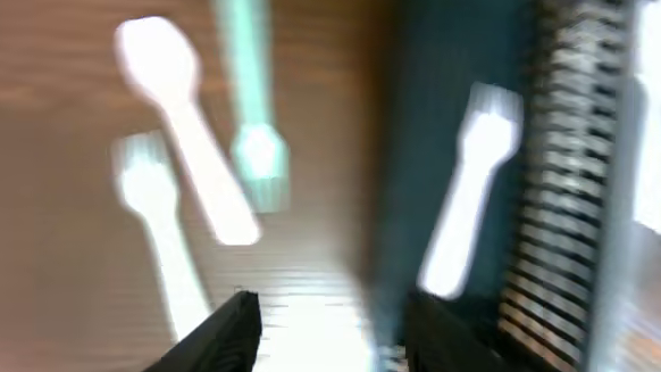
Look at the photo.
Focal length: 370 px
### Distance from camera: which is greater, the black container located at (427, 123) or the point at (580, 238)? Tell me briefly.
The black container located at (427, 123).

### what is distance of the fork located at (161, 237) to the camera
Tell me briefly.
Around 0.257 m.

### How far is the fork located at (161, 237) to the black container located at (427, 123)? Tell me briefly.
Straight line: 0.206 m.

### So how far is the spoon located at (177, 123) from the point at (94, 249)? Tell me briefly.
That's roughly 0.105 m.

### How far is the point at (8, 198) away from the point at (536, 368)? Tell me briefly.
They're about 0.374 m apart.

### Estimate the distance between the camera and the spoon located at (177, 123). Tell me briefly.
Roughly 0.250 m from the viewpoint.

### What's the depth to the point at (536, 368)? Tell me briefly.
It's about 0.251 m away.

